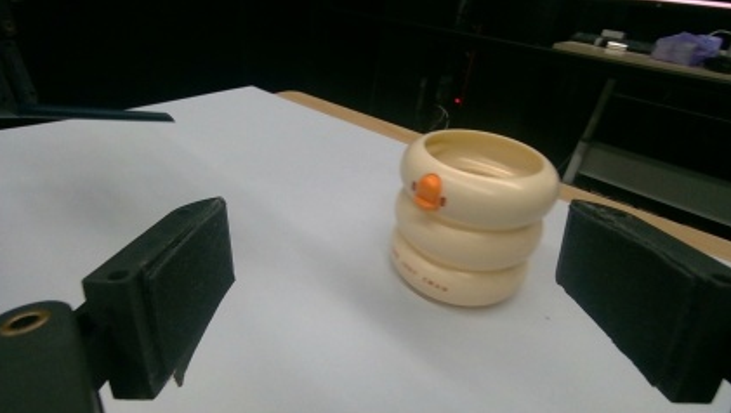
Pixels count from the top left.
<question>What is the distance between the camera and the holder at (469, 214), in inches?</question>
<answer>It's 8.6 inches away.</answer>
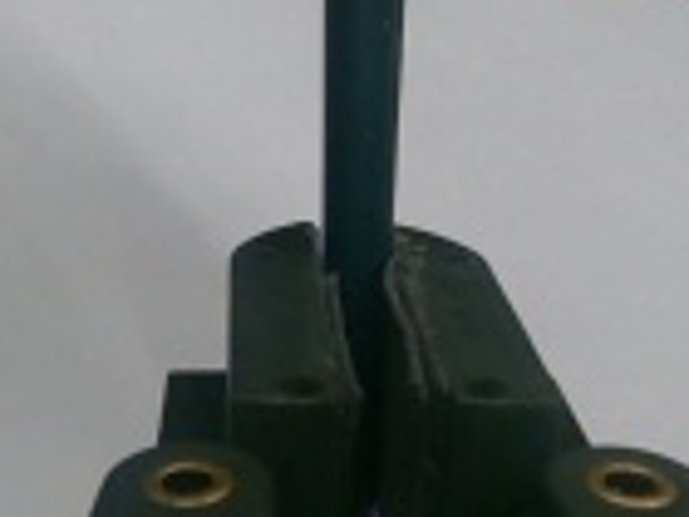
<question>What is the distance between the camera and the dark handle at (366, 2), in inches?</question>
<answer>It's 3.2 inches away.</answer>
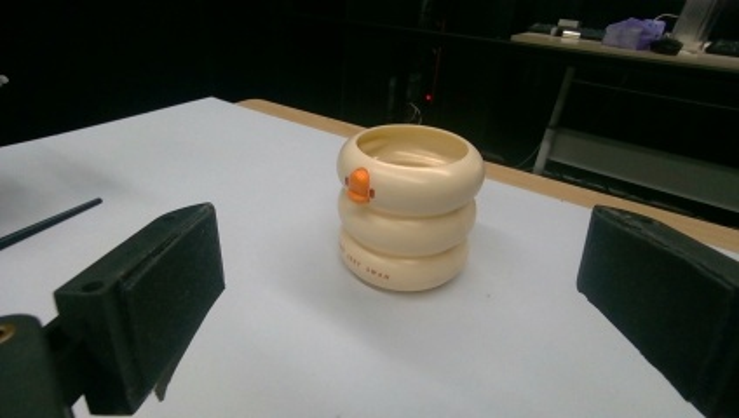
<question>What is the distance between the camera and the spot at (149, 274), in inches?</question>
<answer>It's 2.4 inches away.</answer>
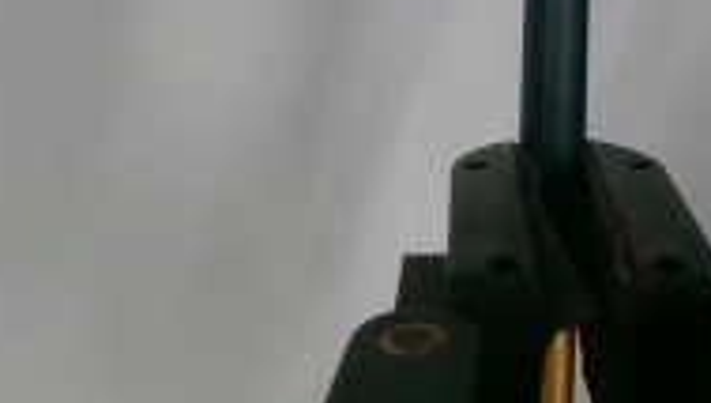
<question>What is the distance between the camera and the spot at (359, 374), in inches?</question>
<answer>It's 2.7 inches away.</answer>
